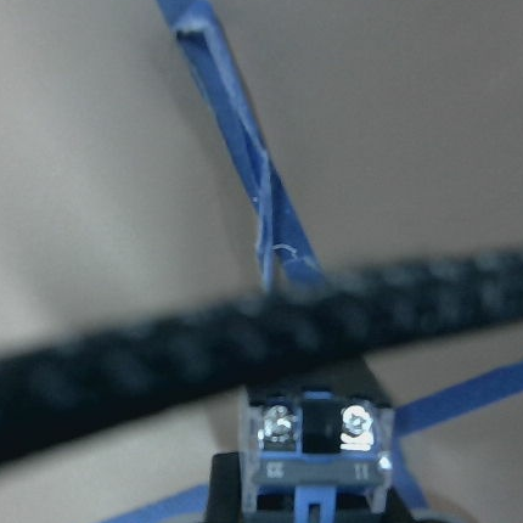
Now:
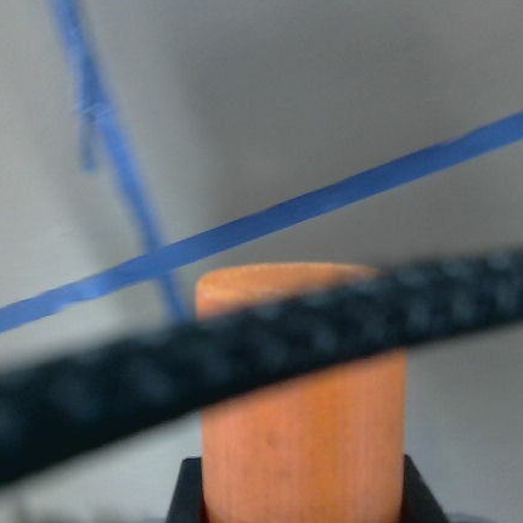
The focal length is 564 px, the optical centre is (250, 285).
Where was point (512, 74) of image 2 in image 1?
out of view
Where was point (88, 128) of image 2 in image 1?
[280, 265]
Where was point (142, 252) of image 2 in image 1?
hidden
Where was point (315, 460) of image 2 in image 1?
out of view
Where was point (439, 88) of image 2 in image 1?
out of view
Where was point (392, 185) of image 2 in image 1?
out of view
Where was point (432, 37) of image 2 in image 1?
out of view
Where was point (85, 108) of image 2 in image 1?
[276, 240]
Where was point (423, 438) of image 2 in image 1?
out of view
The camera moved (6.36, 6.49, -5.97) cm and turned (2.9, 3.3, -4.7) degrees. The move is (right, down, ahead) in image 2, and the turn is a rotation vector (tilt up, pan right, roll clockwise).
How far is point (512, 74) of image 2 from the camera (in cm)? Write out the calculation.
Same point in image 1: out of view, so can't triangulate
Depth ≈ 21.4 cm
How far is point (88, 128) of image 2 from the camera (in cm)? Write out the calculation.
Same point in image 1: (280, 265)
Lens distortion: small
Without the rotation = (280, 265) rotated by (-2.9, -3.3, 4.7) degrees = (248, 295)
Disparity in y = 295 − 128 = 167 px
Pixels from centre = 295 − 285 = 10 px
Depth = (focal length × move down − pixels from centre × move ahead) ÷ disparity = (564 × 6.49 − 10 × (-5.97)) ÷ 167 = (3660.36 − (-59.7)) ÷ 167 = 3720.06 ÷ 167 = 22.3 cm
